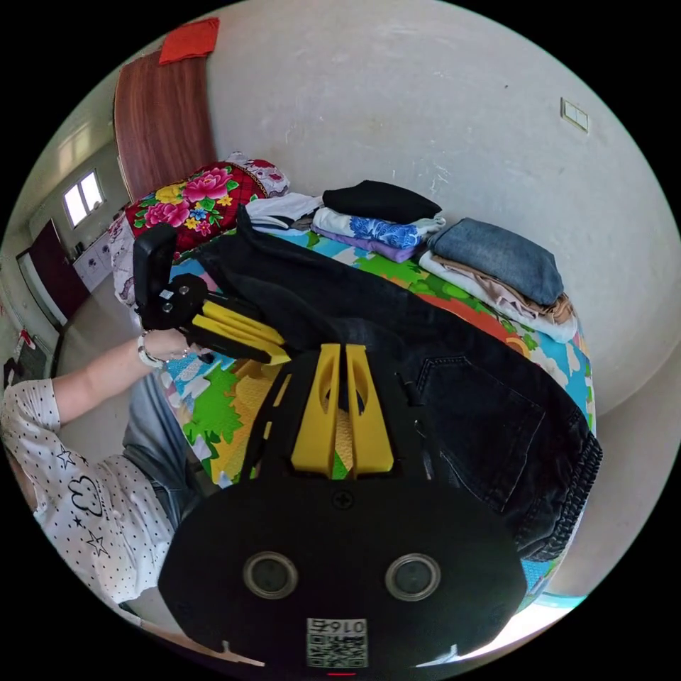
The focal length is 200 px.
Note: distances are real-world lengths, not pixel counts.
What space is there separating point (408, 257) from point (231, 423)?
2.502ft

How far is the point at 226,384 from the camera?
0.387m

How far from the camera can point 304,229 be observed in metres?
0.830

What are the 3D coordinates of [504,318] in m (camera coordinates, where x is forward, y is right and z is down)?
(0.510, 0.515, -0.093)

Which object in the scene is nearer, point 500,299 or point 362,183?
point 500,299

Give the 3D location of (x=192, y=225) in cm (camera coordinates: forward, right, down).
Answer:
(78.3, -83.3, -66.8)

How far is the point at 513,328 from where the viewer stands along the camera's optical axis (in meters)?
0.483

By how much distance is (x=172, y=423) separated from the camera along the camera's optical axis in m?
0.597

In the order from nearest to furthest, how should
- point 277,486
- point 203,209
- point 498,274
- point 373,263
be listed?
point 277,486 → point 498,274 → point 373,263 → point 203,209

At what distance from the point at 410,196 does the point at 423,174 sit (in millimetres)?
251

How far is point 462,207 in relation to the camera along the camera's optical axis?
28.50 inches

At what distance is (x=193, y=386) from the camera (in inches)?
15.11

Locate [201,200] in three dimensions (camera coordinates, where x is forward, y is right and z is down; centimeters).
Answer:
(81.5, -85.4, -87.8)

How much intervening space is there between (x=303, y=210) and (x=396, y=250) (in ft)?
1.684

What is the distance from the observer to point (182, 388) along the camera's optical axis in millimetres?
381

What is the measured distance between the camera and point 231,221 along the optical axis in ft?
3.023

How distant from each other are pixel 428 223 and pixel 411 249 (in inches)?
4.95

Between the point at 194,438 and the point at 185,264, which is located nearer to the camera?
the point at 194,438

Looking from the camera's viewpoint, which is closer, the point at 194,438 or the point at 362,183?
the point at 194,438

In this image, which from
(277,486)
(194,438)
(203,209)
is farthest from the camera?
(203,209)

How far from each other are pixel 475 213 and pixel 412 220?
18.48 inches

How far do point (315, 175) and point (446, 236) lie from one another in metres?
1.026

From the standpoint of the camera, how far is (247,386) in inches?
15.05
